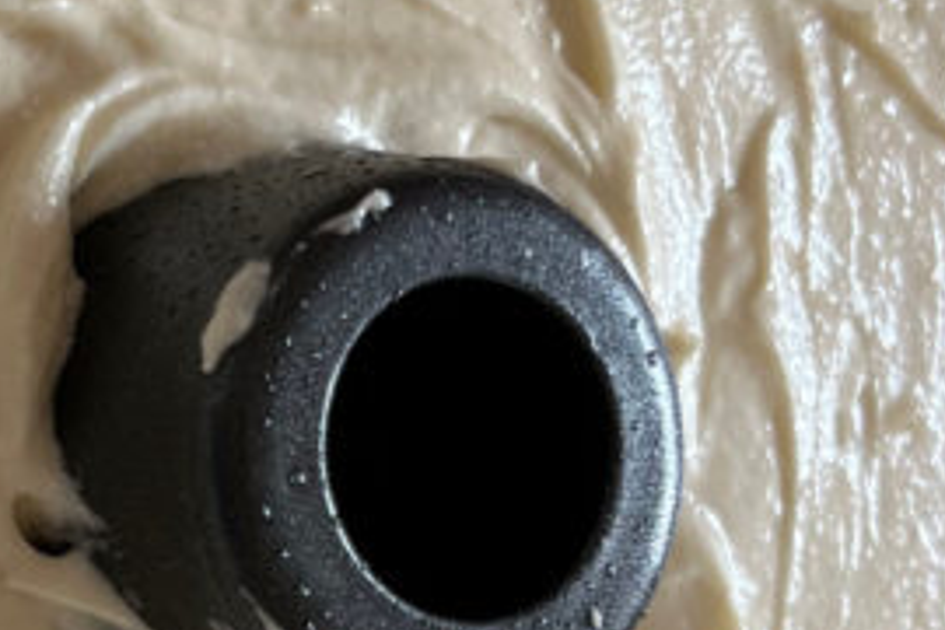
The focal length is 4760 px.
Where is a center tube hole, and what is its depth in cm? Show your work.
Pixel: (470, 453)
Edge pixels: (463, 278), (477, 624)
Apparent size = √((477 - 463)² + (624 - 278)²) = 346 px
Physical size ≈ 3.0 cm
Depth = focal length · physical size / apparent size = 4760 · 3.0 / 346 = 41.3 cm
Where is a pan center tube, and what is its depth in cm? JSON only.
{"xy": [362, 449], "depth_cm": 42.4}
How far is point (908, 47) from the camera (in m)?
0.46
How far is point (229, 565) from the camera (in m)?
0.40
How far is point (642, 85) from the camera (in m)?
0.44
